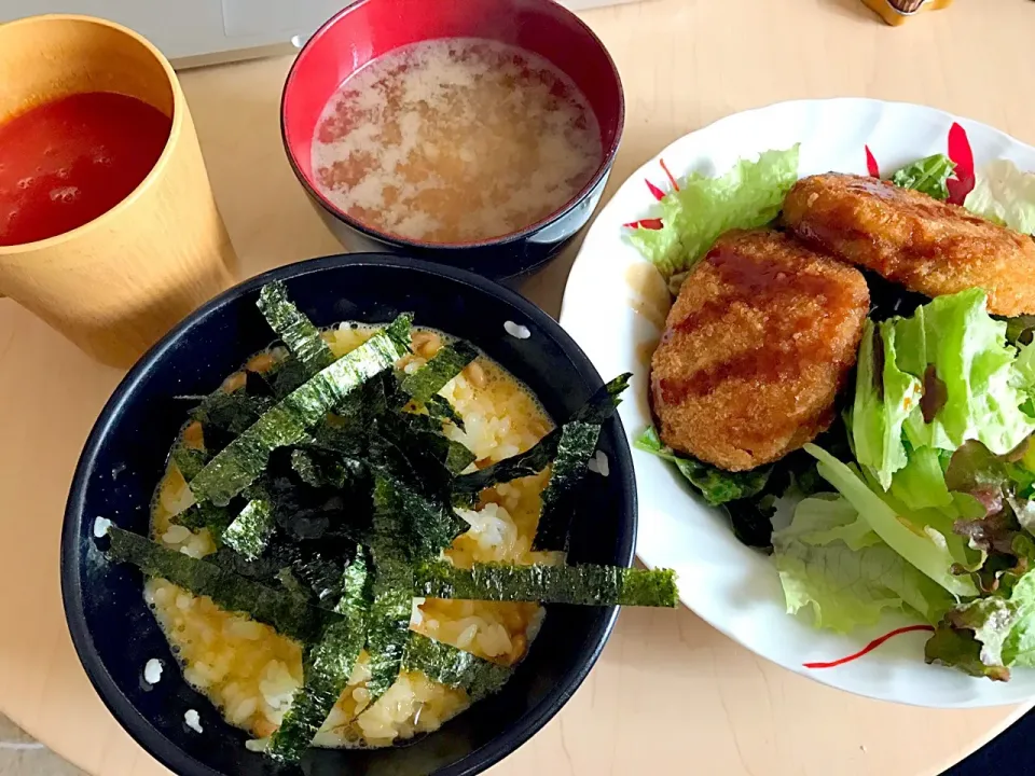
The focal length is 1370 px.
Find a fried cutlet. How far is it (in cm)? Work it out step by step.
Location: (756, 350)
Edge pixels: (695, 456), (814, 251)
Apparent span = sqrt((814 - 695)^2 + (456 - 251)^2) = 237 px
Physical span: about 6.8 cm
Distance from the camera = focal length * physical span / apparent span = 1370 * 6.8 / 237 = 39.3 cm
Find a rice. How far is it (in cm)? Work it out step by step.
Location: (474, 627)
Edge pixels: (216, 705), (552, 424)
Apparent span = sqrt((552 - 216)^2 + (705 - 424)^2) = 438 px
Physical span: about 11.7 cm
Distance from the camera = focal length * physical span / apparent span = 1370 * 11.7 / 438 = 36.6 cm
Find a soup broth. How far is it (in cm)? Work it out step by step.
Location: (456, 142)
Edge pixels: (312, 153), (598, 132)
Apparent span = sqrt((598 - 312)^2 + (153 - 132)^2) = 287 px
Physical span: about 9.0 cm
Distance from the camera = focal length * physical span / apparent span = 1370 * 9.0 / 287 = 43.0 cm
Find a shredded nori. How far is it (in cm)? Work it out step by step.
Location: (548, 584)
Edge pixels: (414, 578), (675, 589)
Apparent span = sqrt((675 - 414)^2 + (589 - 578)^2) = 261 px
Physical span: about 6.6 cm
Distance from the camera = focal length * physical span / apparent span = 1370 * 6.6 / 261 = 34.6 cm
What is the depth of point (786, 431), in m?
0.389
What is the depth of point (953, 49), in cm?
49.3
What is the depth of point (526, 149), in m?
0.429
